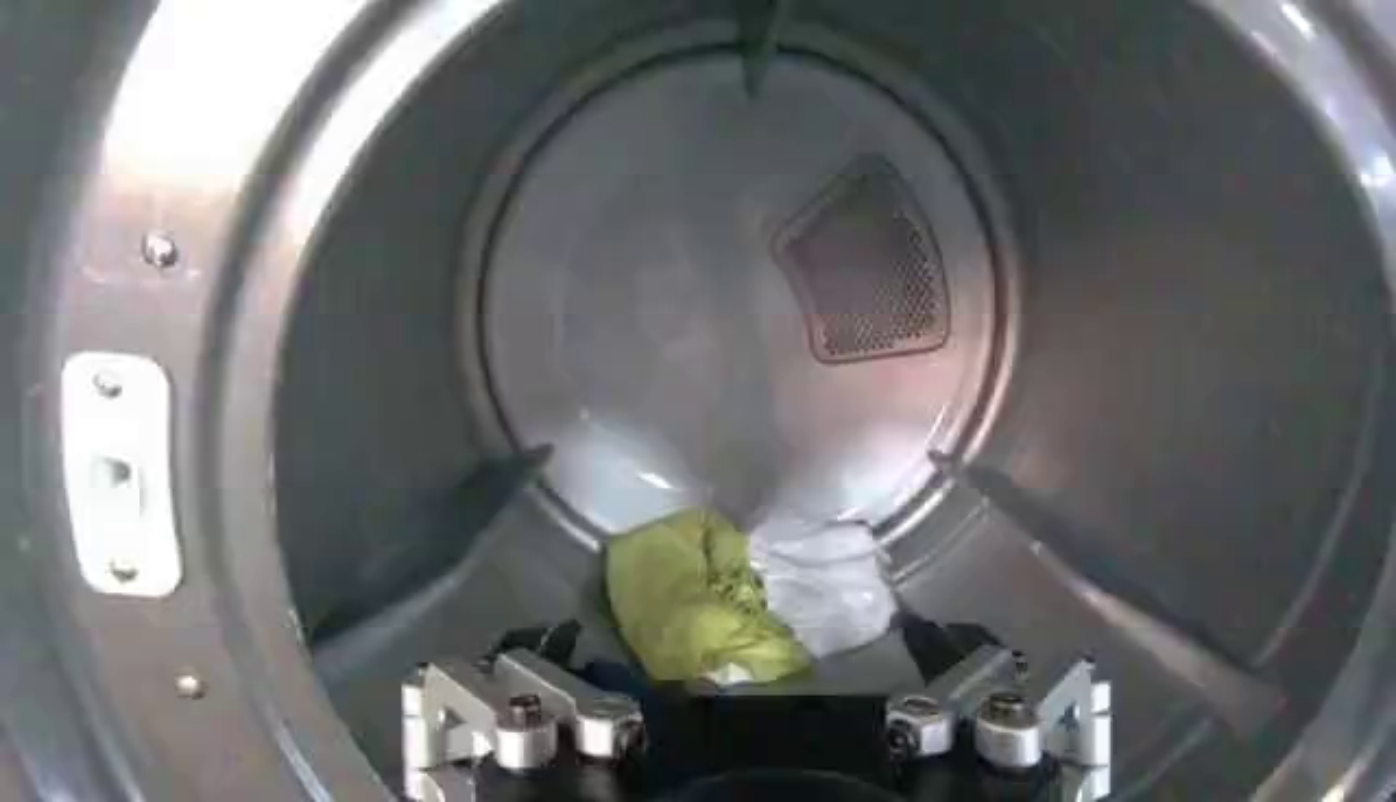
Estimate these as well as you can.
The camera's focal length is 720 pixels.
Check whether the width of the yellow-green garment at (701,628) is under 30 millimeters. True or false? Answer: True.
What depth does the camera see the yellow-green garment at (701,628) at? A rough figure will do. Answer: 3 inches.
